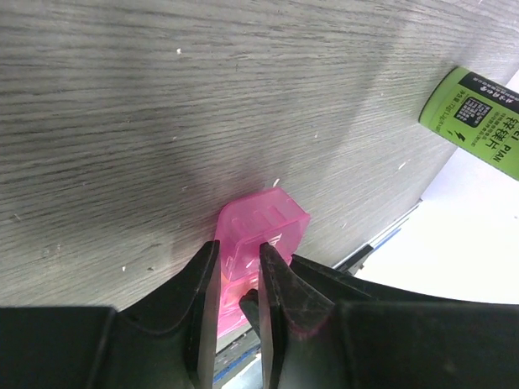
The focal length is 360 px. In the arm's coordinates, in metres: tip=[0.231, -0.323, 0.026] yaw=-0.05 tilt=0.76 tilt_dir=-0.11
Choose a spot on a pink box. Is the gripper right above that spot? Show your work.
Pink box: at (261, 218)
Spot straight below the gripper: (234, 247)
Error right in the image ≈ 0.012 m
Error up in the image ≈ 0.013 m
Image right, in the arm's axes = (cos(yaw), sin(yaw)) = (cos(-0.05), sin(-0.05)) = (0.999, -0.050)
Image up, in the arm's axes = (-sin(yaw), cos(yaw)) = (0.050, 0.999)
Move = error right · image right + error up · image up = 0.012 · (0.999, -0.050) + 0.013 · (0.050, 0.999) = (0.013, 0.012) m
Target = tip + move = (0.231, -0.323) + (0.013, 0.012) = (0.244, -0.311) m
Length of the move = √(0.013² + 0.012²) = 0.018 m
Lined up (within 0.02 m)? 0.018 < 0.02, so yes
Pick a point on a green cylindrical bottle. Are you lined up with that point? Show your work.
Green cylindrical bottle: at (518, 134)
Spot straight below the gripper: (234, 247)
Error right in the image ≈ 0.201 m
Error up in the image ≈ -0.027 m, ignoring height (the point only appears above the landing spot because of the viewpoint)
Image right, in the arm's axes = (cos(yaw), sin(yaw)) = (cos(-0.05), sin(-0.05)) = (0.999, -0.050)
Image up, in the arm's axes = (-sin(yaw), cos(yaw)) = (0.050, 0.999)
Move = error right · image right + error up · image up = 0.201 · (0.999, -0.050) + (-0.027) · (0.050, 0.999) = (0.199, -0.037) m
Target = tip + move = (0.231, -0.323) + (0.199, -0.037) = (0.430, -0.360) m
Length of the move = √(0.199² + (-0.037)²) = 0.202 m
Lined up (within 0.02 m)? 0.202 ≥ 0.02, so no
